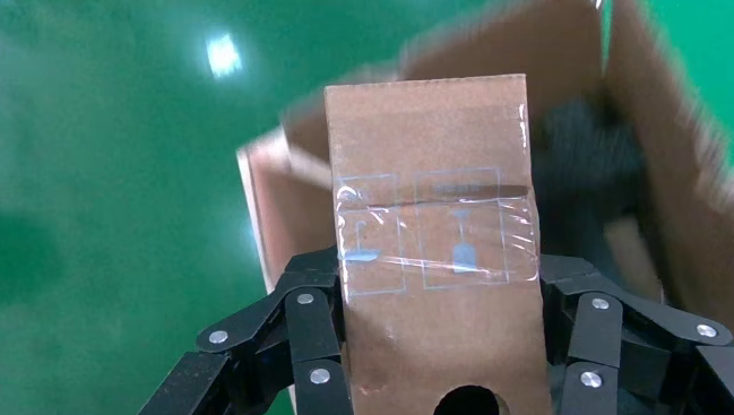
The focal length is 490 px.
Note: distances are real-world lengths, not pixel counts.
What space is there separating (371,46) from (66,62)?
43.2 cm

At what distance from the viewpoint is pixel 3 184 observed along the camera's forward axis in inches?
26.99

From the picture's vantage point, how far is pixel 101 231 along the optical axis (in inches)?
23.99

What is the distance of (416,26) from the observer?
1.565ft

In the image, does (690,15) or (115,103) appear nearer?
(690,15)

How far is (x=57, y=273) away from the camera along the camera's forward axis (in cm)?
63.0

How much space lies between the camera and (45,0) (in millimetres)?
695

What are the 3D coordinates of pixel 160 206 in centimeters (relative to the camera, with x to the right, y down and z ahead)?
(-23.7, -0.1, 57.9)

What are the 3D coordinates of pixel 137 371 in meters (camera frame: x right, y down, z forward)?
(-0.261, 0.187, 0.565)

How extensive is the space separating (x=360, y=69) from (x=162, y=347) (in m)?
0.373

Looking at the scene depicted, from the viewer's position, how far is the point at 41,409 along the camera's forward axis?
61.5cm

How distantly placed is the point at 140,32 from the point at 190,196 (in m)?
0.222

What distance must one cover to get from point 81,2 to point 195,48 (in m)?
0.210

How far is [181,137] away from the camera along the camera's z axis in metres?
0.575

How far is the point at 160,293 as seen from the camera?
56.5cm

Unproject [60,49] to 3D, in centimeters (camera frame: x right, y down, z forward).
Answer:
(-40.2, -20.8, 67.3)

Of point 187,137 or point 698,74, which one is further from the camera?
point 187,137

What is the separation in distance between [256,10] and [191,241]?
0.264 metres

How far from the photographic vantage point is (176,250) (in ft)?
1.845

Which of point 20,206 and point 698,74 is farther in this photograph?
point 20,206

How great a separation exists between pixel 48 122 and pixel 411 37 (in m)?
0.499
